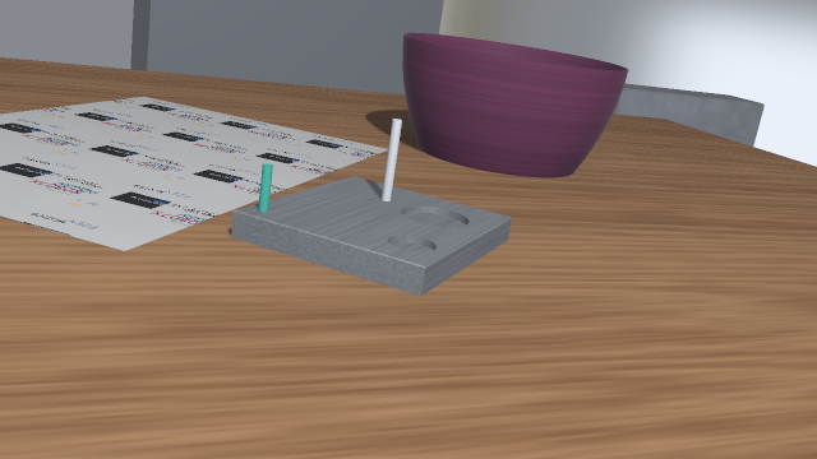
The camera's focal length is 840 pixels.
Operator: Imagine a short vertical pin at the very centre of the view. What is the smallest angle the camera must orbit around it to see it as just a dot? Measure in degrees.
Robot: around 74 degrees
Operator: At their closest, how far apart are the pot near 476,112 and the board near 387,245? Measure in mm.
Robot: around 133 mm
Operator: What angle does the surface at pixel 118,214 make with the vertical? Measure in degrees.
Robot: around 90 degrees
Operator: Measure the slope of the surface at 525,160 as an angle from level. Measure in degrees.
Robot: around 66 degrees
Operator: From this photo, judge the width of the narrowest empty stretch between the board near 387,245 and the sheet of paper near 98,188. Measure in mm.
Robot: around 21 mm
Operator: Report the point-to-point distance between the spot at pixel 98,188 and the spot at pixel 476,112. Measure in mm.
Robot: around 253 mm
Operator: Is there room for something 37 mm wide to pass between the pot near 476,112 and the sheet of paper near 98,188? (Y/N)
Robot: N
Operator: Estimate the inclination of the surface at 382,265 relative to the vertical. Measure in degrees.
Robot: around 0 degrees
